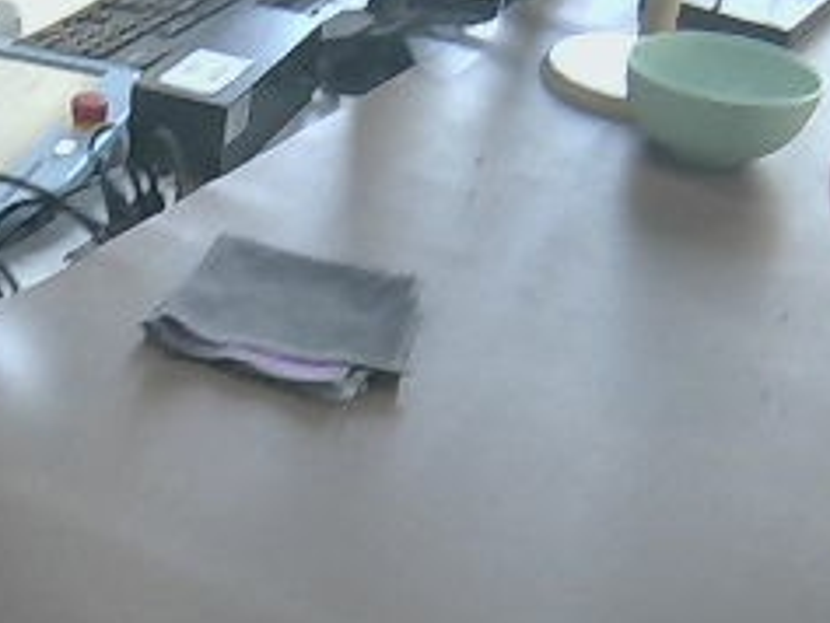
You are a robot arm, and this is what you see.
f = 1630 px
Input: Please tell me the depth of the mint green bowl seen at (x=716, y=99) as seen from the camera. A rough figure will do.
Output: 100 centimeters
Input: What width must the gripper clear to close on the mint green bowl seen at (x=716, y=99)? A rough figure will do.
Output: 11 centimeters
